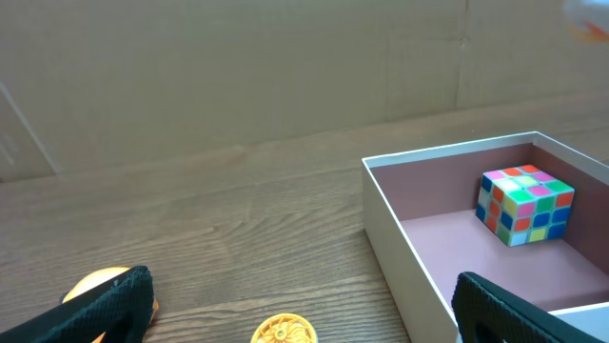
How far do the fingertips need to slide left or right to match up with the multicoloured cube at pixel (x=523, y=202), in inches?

Right 7.9 in.

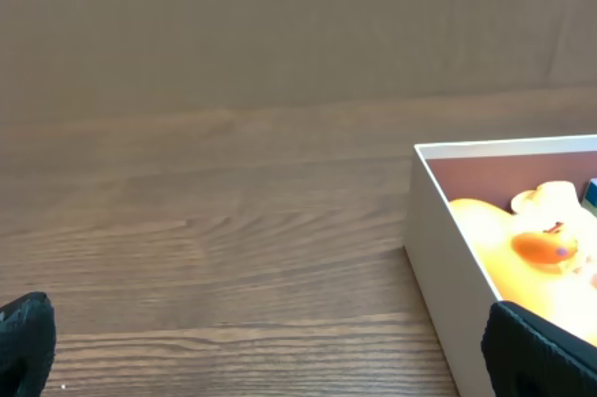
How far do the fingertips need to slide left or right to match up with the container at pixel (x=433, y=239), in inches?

Right 4.1 in.

